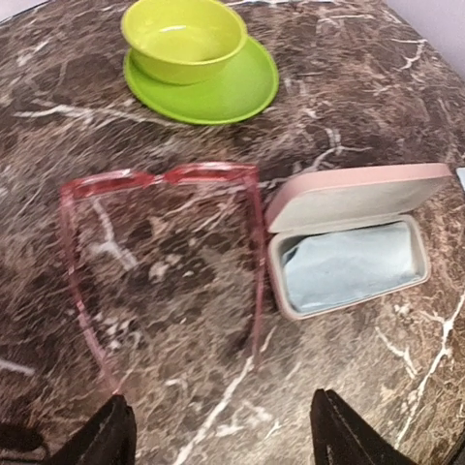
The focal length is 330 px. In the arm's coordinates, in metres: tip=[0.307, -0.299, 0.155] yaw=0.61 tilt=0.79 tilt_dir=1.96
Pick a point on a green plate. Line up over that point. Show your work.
Green plate: pixel (244, 92)
Spot straight below the gripper: (180, 375)
Error right in the picture ≈ 0.054 m
Error up in the picture ≈ 0.253 m
Picture right, in the arm's axes = (cos(yaw), sin(yaw)) = (cos(0.61), sin(0.61)) = (0.820, 0.573)
Picture up, in the arm's axes = (-sin(yaw), cos(yaw)) = (-0.573, 0.820)
Move = error right × picture right + error up × picture up = 0.054 × (0.820, 0.573) + 0.253 × (-0.573, 0.820) = (-0.101, 0.238) m
New position = tip + move = (0.307, -0.299) + (-0.101, 0.238) = (0.206, -0.061) m
Distance to move = √((-0.101)² + 0.238²) = 0.259 m
Lined up already (within 0.02 m)? 0.259 ≥ 0.02, so no
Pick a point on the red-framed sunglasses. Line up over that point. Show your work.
Red-framed sunglasses: pixel (206, 174)
Spot straight below the gripper: (180, 375)
Error right in the picture ≈ 0.019 m
Error up in the picture ≈ 0.160 m
Picture right, in the arm's axes = (cos(yaw), sin(yaw)) = (cos(0.61), sin(0.61)) = (0.820, 0.573)
Picture up, in the arm's axes = (-sin(yaw), cos(yaw)) = (-0.573, 0.820)
Move = error right × picture right + error up × picture up = 0.019 × (0.820, 0.573) + 0.160 × (-0.573, 0.820) = (-0.076, 0.142) m
New position = tip + move = (0.307, -0.299) + (-0.076, 0.142) = (0.231, -0.157) m
Distance to move = √((-0.076)² + 0.142²) = 0.161 m
Lined up already (within 0.02 m)? 0.161 ≥ 0.02, so no
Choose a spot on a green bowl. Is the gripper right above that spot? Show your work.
Green bowl: pixel (184, 40)
Spot straight below the gripper: (180, 375)
Error right in the picture ≈ -0.009 m
Error up in the picture ≈ 0.313 m
Picture right, in the arm's axes = (cos(yaw), sin(yaw)) = (cos(0.61), sin(0.61)) = (0.820, 0.573)
Picture up, in the arm's axes = (-sin(yaw), cos(yaw)) = (-0.573, 0.820)
Move = error right × picture right + error up × picture up = -0.009 × (0.820, 0.573) + 0.313 × (-0.573, 0.820) = (-0.187, 0.252) m
New position = tip + move = (0.307, -0.299) + (-0.187, 0.252) = (0.120, -0.047) m
Distance to move = √((-0.187)² + 0.252²) = 0.314 m
Lined up (within 0.02 m)? 0.314 ≥ 0.02, so no
